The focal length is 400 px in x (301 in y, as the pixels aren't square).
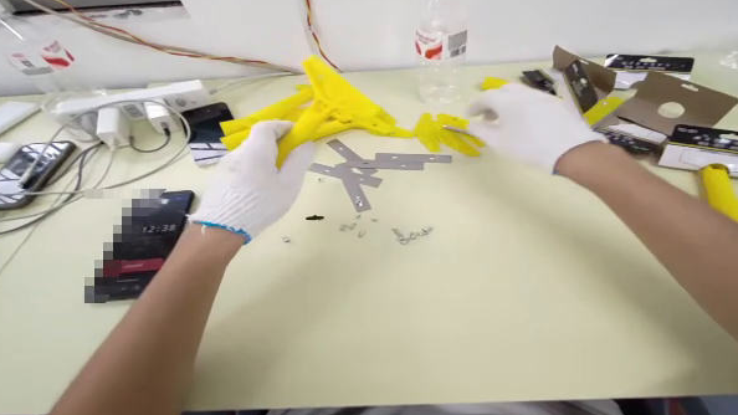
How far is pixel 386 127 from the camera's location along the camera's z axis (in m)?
0.536

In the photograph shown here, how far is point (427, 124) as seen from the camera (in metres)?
0.545

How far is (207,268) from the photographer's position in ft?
1.066

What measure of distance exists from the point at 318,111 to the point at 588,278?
32.4cm

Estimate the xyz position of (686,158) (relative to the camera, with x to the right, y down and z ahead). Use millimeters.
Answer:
(378, -77, 448)

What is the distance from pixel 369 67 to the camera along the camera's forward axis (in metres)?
0.653

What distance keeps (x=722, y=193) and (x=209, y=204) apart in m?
0.529

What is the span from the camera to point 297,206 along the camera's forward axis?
1.579ft

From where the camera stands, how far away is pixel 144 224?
1.533 ft

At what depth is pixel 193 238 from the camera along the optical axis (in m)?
0.322

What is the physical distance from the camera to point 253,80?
65.2cm

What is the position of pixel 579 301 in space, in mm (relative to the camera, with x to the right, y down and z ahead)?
(187, 108, 368)

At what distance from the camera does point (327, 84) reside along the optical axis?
0.362m

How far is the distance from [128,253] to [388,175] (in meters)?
0.316

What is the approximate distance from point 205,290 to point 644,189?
35.5cm

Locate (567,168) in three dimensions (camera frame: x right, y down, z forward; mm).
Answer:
(169, -45, 327)

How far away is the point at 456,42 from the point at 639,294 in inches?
16.25
